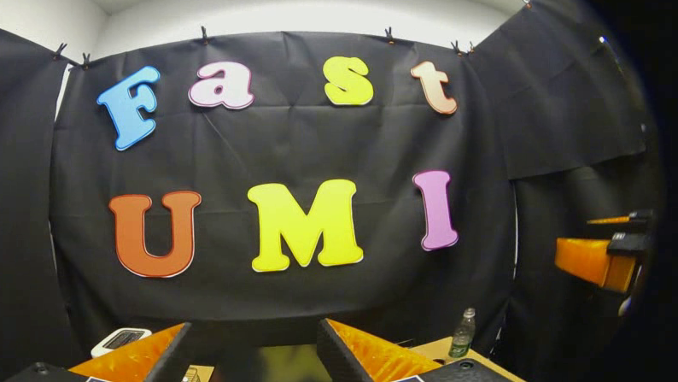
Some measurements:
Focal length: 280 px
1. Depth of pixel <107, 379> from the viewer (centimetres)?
4.6 centimetres
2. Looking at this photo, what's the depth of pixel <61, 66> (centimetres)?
54.1 centimetres
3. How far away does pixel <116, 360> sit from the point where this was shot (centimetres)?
6.1 centimetres
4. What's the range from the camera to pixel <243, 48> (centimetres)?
87.6 centimetres
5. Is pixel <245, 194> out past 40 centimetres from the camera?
yep
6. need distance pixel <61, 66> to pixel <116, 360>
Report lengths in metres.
1.281 metres
